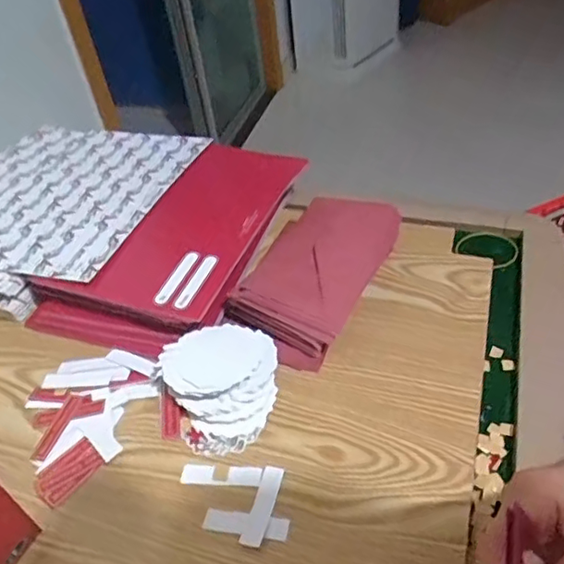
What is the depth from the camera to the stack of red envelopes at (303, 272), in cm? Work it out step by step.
Edge pixels: (381, 202), (281, 363)
Actual span across the line of sight ≈ 18.0 cm
Span in pixels = √((381 − 281)² + (363 − 202)²) = 190 px
Focal length ≈ 570 px
Distance from the camera = focal length × actual span ÷ span in pixels = 570 × 18.0 ÷ 190 = 54.0 cm
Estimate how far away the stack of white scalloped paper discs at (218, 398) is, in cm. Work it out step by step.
Edge pixels: (217, 325), (217, 455)
Actual span across the line of sight ≈ 10.4 cm
Span in pixels = 455 − 325 = 130 px
Distance from the camera = focal length × actual span ÷ span in pixels = 570 × 10.4 ÷ 130 = 45.6 cm
